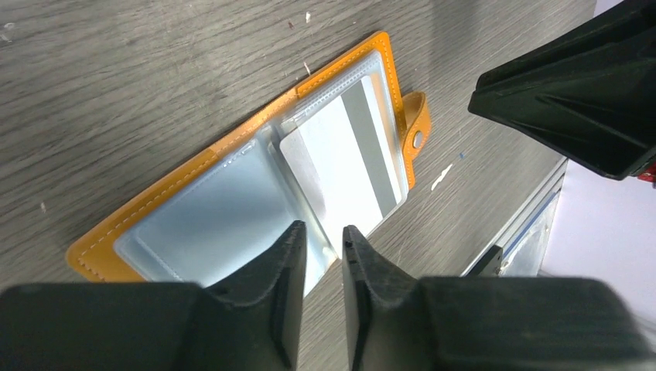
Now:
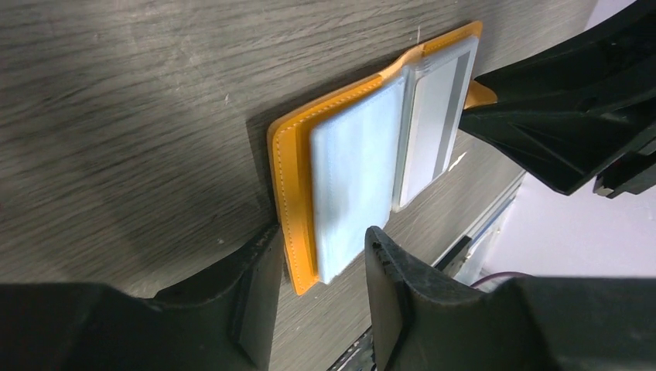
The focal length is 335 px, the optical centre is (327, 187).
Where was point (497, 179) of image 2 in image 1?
[523, 176]
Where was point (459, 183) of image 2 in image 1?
[457, 197]
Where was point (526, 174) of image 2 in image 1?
[568, 161]
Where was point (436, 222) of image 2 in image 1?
[438, 243]
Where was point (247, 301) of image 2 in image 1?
on the gripper
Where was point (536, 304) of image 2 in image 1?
on the gripper
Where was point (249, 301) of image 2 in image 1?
on the gripper
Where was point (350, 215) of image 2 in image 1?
hidden
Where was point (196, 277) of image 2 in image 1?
on the gripper
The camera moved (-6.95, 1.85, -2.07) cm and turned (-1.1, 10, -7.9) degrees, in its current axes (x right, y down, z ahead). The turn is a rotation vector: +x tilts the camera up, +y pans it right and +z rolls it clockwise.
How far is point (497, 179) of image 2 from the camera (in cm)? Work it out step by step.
In image 1: (523, 176)
Lens distortion: small
With the camera's turn undone = (523, 176) rotated by (1.1, -10, 7.9) degrees = (451, 192)
Parallax in x = 451 − 497 = -46 px
Pixels from centre = 451 − 327 = 124 px
Depth = (focal length × move right − pixels from centre × move ahead) ÷ parallax = (335 × (-6.95) − 124 × (-2.07)) ÷ (-46) = (-2328.25 − (-256.68)) ÷ (-46) = -2071.57 ÷ (-46) = 45.0 cm
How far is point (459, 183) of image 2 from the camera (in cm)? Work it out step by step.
In image 1: (457, 197)
Lens distortion: small
With the camera's turn undone = (457, 197) rotated by (1.1, -10, 7.9) degrees = (391, 203)
Parallax in x = 391 − 459 = -68 px
Pixels from centre = 391 − 327 = 64 px
Depth = (focal length × move right − pixels from centre × move ahead) ÷ parallax = (335 × (-6.95) − 64 × (-2.07)) ÷ (-68) = (-2328.25 − (-132.48)) ÷ (-68) = -2195.77 ÷ (-68) = 32.3 cm
